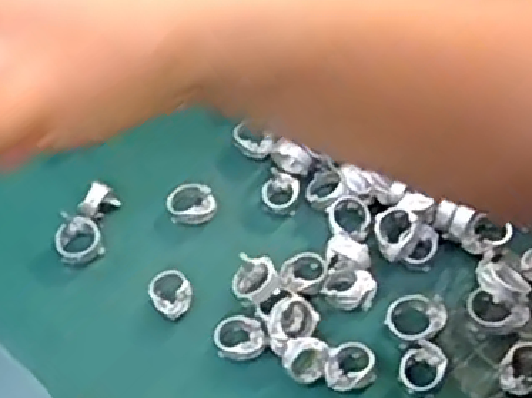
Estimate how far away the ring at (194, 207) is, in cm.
50.7
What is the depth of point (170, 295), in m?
0.461
